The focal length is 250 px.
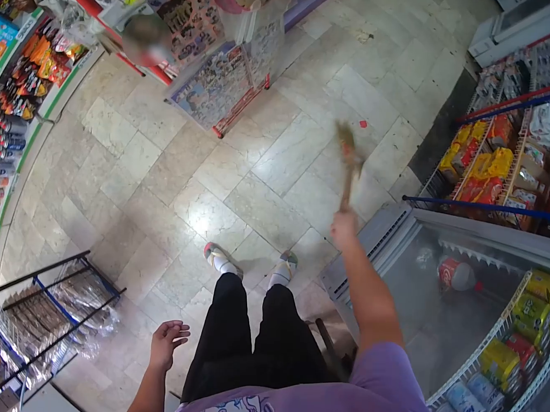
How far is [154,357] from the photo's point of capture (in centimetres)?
42.3

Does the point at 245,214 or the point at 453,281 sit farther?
the point at 245,214

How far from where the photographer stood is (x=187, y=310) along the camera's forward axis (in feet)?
4.090

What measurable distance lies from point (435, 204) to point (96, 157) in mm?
1746

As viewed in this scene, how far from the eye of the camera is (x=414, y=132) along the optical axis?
1.227m

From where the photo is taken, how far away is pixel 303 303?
1.295 m

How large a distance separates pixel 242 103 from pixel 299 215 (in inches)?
23.24

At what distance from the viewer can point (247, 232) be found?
1.219 metres

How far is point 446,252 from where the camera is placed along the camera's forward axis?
87.3 cm

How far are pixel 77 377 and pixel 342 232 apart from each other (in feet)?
7.516

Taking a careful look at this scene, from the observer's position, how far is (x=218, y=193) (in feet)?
3.965

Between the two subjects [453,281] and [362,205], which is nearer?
[453,281]

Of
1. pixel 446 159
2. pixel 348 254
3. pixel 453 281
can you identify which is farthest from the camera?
pixel 446 159

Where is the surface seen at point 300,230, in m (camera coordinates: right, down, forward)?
(0.125, 0.119, 1.248)

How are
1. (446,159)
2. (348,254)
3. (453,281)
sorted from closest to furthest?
1. (348,254)
2. (453,281)
3. (446,159)

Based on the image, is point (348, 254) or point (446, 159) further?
point (446, 159)

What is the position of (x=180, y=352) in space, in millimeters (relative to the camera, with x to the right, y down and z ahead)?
(-548, 899, 1280)

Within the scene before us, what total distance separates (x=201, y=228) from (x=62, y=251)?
3.305 ft

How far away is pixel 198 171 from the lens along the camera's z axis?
3.922ft

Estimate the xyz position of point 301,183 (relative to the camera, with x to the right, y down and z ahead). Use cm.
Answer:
(13.0, -10.9, 122.8)

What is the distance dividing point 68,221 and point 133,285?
1.921ft

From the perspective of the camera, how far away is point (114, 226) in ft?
3.854

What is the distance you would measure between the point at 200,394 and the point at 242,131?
109.1cm
